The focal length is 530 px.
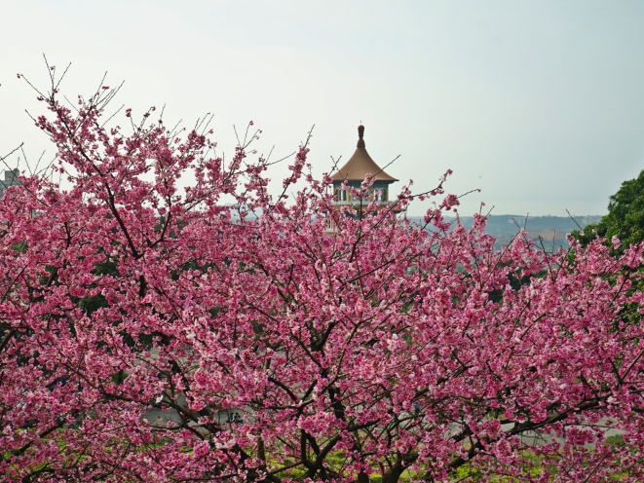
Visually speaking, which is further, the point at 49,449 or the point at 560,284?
the point at 49,449

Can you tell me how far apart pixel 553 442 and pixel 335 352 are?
2955mm

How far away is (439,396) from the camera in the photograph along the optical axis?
495 centimetres

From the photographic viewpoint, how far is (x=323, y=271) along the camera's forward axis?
5.42 m

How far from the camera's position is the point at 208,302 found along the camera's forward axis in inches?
248

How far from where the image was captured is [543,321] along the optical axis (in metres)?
5.58

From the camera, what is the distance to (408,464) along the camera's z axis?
5830 millimetres

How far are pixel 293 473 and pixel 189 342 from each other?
26.6ft

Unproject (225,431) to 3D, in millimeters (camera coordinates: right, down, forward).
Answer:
(-851, 1677, 4652)

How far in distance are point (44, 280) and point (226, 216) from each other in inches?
178

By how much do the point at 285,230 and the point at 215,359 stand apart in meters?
3.10

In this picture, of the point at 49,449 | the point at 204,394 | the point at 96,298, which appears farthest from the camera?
the point at 96,298

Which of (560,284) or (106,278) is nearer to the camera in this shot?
(560,284)

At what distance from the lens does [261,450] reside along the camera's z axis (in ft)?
21.0

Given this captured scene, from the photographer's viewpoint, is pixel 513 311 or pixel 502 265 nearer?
pixel 513 311

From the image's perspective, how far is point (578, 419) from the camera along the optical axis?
524 centimetres

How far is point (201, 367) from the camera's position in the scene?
454 cm

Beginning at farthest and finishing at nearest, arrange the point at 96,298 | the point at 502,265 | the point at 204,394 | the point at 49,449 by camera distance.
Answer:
the point at 96,298 → the point at 502,265 → the point at 49,449 → the point at 204,394

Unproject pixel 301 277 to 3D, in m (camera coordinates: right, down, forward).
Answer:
(-0.29, 0.49, 7.36)

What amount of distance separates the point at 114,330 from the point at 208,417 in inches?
53.7

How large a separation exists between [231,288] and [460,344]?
223cm

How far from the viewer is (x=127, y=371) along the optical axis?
5261mm

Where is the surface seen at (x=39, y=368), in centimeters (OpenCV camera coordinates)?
(-365, 164, 674)
